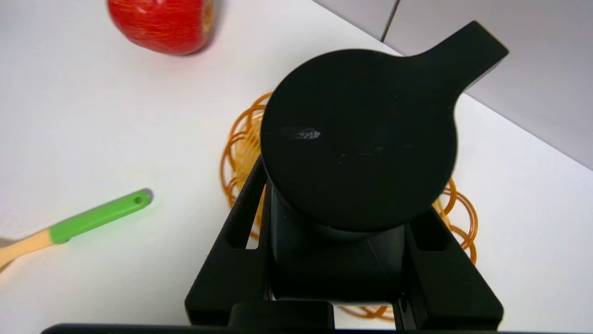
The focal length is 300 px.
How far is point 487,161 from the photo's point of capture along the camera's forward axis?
0.254 m

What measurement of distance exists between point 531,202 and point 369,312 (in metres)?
0.161

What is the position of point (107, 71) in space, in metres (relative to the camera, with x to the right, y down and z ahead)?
(-0.183, -0.093, 0.284)

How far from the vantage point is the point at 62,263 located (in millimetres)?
241

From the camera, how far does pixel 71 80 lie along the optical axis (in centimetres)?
28.4

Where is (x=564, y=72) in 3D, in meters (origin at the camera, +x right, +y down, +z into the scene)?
(0.176, -0.064, 0.198)

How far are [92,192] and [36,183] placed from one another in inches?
2.02

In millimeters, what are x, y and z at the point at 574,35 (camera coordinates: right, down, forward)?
(161, -78, 175)

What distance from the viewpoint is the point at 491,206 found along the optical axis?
0.246 metres

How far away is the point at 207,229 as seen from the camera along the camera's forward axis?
24.6cm

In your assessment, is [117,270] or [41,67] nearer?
[117,270]

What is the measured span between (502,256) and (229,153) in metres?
0.238

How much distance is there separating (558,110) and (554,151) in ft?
0.159

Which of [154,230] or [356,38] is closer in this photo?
[154,230]

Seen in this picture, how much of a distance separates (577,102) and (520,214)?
0.092 metres

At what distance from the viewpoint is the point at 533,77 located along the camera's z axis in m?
0.214

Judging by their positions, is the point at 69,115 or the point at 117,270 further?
the point at 69,115

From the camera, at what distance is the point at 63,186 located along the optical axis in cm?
25.9

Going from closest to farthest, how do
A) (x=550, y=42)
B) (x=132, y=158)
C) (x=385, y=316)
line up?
(x=550, y=42)
(x=385, y=316)
(x=132, y=158)

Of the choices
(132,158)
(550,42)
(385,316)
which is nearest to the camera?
(550,42)

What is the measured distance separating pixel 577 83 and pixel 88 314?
391 millimetres

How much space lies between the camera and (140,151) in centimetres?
26.5

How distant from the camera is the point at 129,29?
8.18 inches
